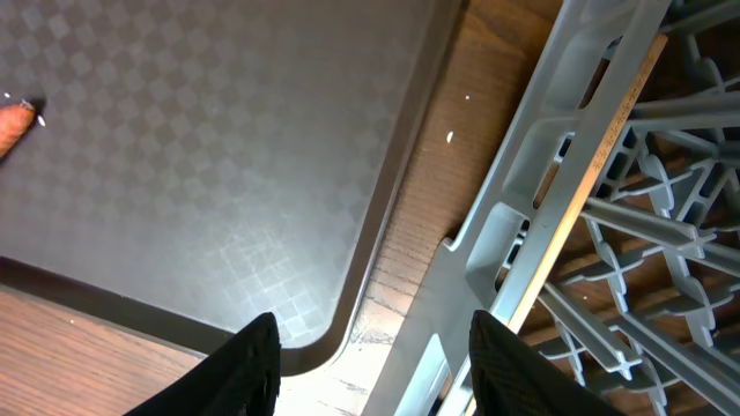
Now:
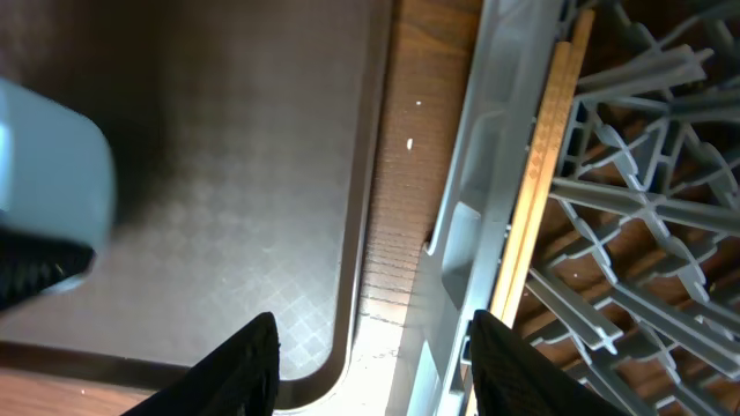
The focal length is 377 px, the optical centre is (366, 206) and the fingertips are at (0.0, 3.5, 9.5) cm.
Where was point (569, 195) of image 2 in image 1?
[602, 217]
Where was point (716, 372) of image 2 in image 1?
[712, 413]
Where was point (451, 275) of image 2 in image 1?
[475, 274]
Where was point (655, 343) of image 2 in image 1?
[651, 378]
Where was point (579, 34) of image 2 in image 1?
[648, 58]
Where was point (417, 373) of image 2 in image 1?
[420, 364]
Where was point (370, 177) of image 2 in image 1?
[406, 162]
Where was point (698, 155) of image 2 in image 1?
[735, 203]
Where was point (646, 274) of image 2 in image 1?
[656, 309]
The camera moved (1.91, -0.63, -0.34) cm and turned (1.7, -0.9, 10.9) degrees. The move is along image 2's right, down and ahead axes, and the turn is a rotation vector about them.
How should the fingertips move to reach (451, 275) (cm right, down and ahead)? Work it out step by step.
In image 1: (475, 274)
Lens distortion: small
With the camera's turn undone = (475, 274) rotated by (-1.7, 0.9, -10.9) degrees = (494, 263)
Shift in x = 494 − 451 = 43 px
Pixels from centre = 494 − 366 = 128 px
Depth = (focal length × move right − pixels from centre × move ahead) / shift = (377 × 1.91 − 128 × (-0.34)) / 43 = (720.07 − (-43.52)) / 43 = 763.59 / 43 = 17.8 cm
Right of the camera = (x − centre x) × depth / focal length = (451 − 366) × 17.8 / 377 = 4.0 cm
Down from the camera = (y − centre y) × depth / focal length = (275 − 206) × 17.8 / 377 = 3.3 cm
Offset = (right, down, depth) − fingertips = (4.0, 3.3, 17.8) − (0.0, 3.5, 9.5) = (4.0, -0.2, 8.3) cm
Between the fingers? no
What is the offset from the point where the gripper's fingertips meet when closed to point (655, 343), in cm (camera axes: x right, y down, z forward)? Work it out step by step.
In image 1: (651, 378)
Lens distortion: small
With the camera's turn undone = (651, 378) rotated by (-1.7, 0.9, -10.9) degrees = (693, 335)
Shift in x = 693 − 655 = 38 px
Pixels from centre = 693 − 366 = 327 px
Depth = (focal length × move right − pixels from centre × move ahead) / shift = (377 × 1.91 − 327 × (-0.34)) / 38 = (720.07 − (-111.18)) / 38 = 831.25 / 38 = 21.9 cm
Right of the camera ≈ 17.0 cm
Down from the camera ≈ 8.1 cm
Offset = (right, down, depth) − fingertips = (17.0, 8.1, 21.9) − (0.0, 3.5, 9.5) = (17.0, 4.6, 12.4) cm
Between the fingers? no
